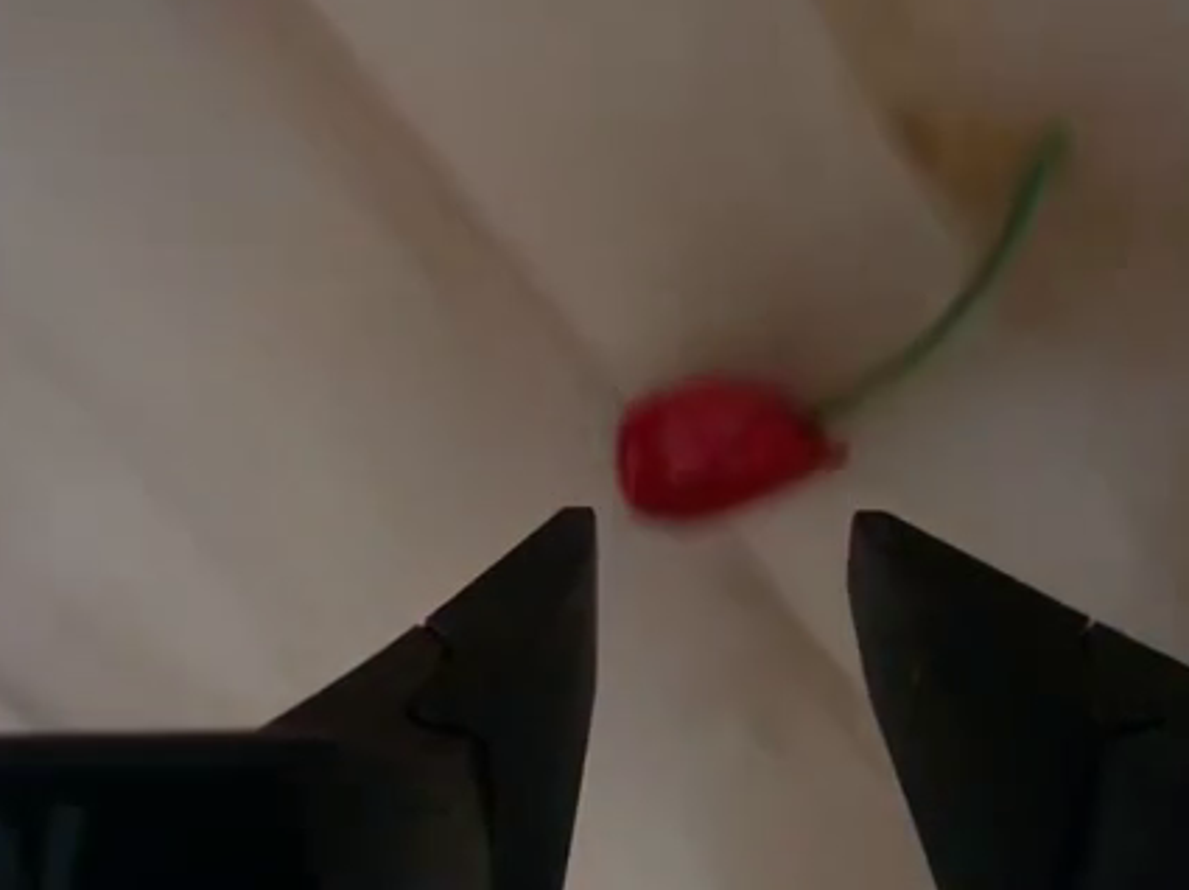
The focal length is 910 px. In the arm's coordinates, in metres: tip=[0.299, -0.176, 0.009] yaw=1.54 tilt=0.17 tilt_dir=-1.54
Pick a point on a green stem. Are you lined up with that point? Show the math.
Green stem: pixel (837, 407)
Going straight down, the gripper lands at: (730, 529)
Offset right in the image: about 0.014 m
Offset up in the image: about 0.011 m
Image right, in the arm's axes = (cos(yaw), sin(yaw)) = (cos(1.54), sin(1.54)) = (0.031, 1.000)
Image up, in the arm's axes = (-sin(yaw), cos(yaw)) = (-1.000, 0.031)
Move = offset right * image right + offset up * image up = 0.014 * (0.031, 1.000) + 0.011 * (-1.000, 0.031) = (-0.011, 0.014) m
New position = tip + move = (0.299, -0.176) + (-0.011, 0.014) = (0.288, -0.162) m
Distance to move = sqrt((-0.011)^2 + 0.014^2) = 0.018 m
Lined up (within 0.02 m)? 0.018 < 0.02, so yes
